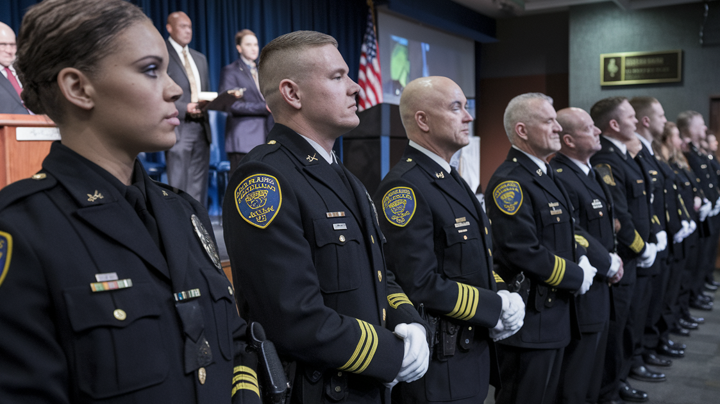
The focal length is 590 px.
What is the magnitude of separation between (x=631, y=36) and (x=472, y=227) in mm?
8131

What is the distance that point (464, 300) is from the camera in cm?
182

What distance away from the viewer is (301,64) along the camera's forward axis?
1444mm

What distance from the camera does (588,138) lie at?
298 cm

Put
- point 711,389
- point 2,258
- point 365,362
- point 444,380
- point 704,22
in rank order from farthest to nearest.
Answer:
1. point 704,22
2. point 711,389
3. point 444,380
4. point 365,362
5. point 2,258

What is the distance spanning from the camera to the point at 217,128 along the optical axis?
6.25m

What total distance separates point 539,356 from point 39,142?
2228 mm

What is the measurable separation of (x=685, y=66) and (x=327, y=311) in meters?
8.87

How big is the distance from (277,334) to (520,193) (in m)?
1.45

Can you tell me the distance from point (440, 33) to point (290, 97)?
8.92m

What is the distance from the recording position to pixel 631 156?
3752 millimetres

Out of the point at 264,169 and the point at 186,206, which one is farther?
the point at 264,169

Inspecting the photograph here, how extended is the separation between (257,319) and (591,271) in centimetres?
173

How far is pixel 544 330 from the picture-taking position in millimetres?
2402

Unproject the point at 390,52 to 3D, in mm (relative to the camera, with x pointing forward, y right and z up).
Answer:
(8599, 442, 2146)

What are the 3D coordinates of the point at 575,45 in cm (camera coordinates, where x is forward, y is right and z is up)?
(916, 328, 238)

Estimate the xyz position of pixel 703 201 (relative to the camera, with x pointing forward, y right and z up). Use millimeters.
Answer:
(5689, 3257, 8)

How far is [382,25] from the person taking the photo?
27.5 ft

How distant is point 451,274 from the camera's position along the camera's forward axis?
1931 mm

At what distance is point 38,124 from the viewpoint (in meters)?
2.43

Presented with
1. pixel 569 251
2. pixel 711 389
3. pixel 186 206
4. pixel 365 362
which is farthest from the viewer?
pixel 711 389
